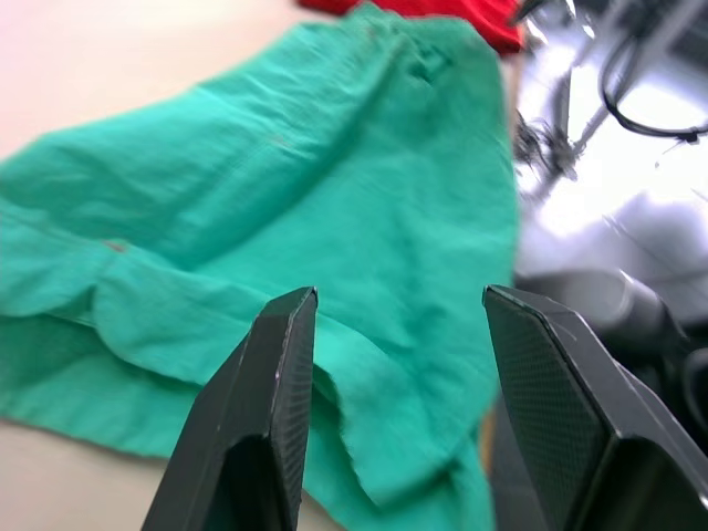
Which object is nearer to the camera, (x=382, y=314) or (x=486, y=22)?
(x=382, y=314)

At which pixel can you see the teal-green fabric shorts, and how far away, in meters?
[278, 198], 0.246 meters

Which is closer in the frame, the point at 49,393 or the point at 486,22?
the point at 49,393

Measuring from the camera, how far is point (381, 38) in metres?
0.338

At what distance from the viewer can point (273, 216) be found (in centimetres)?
24.6

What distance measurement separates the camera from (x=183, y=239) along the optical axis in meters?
0.214

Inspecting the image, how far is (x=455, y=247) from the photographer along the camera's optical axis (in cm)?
24.3

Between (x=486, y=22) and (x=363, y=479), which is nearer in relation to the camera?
(x=363, y=479)

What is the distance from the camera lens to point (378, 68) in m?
0.314

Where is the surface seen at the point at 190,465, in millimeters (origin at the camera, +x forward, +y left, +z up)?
(57, 22, -26)

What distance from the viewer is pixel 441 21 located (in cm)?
34.2

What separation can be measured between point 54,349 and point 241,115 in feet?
0.513

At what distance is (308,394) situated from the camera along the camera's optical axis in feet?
0.271

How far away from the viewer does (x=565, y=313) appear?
0.248ft

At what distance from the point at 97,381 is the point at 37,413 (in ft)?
0.075

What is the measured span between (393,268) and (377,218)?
37 mm

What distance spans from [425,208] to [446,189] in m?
0.025

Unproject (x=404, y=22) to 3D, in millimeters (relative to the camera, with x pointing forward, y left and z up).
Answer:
(348, -40, 195)
